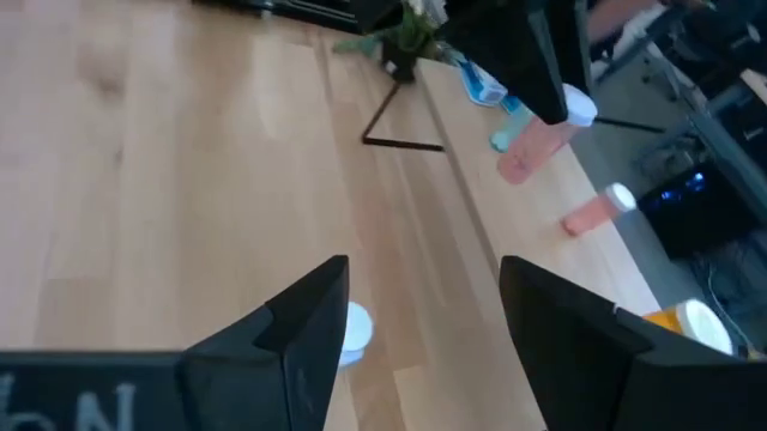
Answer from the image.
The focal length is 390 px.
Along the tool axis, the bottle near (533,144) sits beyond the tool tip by 12 cm.
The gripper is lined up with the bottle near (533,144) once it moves 8 cm to the right and 1 cm up.
